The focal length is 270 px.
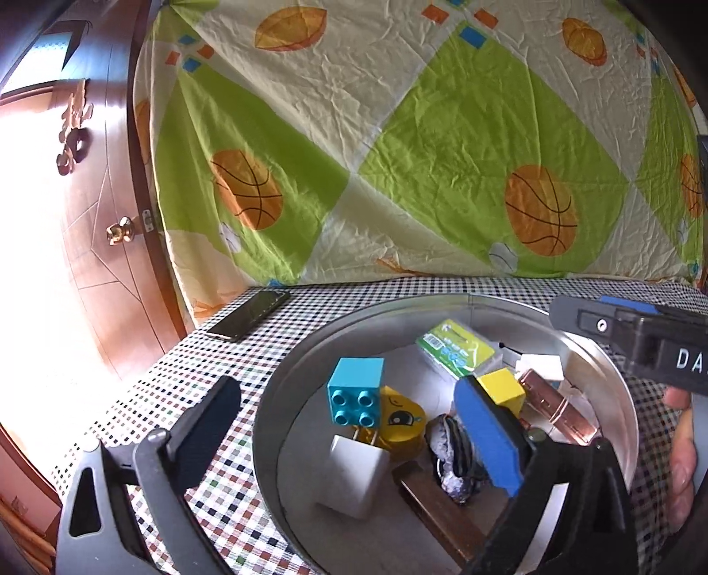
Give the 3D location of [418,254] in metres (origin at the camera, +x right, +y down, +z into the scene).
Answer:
(0.126, -0.084, 0.453)

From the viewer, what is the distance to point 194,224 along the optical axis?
0.493 m

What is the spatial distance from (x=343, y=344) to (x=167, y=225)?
0.471 metres

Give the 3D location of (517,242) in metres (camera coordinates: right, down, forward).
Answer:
(0.292, -0.102, 0.385)

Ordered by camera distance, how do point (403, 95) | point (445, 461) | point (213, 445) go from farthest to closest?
point (403, 95), point (445, 461), point (213, 445)

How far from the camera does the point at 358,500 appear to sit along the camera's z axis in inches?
4.90

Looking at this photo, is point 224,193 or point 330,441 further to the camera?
point 224,193

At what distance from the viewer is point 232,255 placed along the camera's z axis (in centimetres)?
51.4

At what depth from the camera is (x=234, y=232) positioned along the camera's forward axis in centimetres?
47.9

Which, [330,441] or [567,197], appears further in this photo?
[567,197]

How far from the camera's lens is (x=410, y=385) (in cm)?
23.8

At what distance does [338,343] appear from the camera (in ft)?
0.841

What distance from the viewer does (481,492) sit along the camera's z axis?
0.129 metres

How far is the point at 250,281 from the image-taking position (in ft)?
1.762

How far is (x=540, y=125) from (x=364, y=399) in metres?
0.466

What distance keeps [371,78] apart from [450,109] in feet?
0.422

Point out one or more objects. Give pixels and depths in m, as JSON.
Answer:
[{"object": "big round metal tin", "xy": [310, 354], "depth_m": 0.232}, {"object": "white charger cube", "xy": [354, 473], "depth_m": 0.135}, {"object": "brown slab", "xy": [443, 513], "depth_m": 0.106}]

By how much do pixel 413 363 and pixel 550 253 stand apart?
1.138 ft
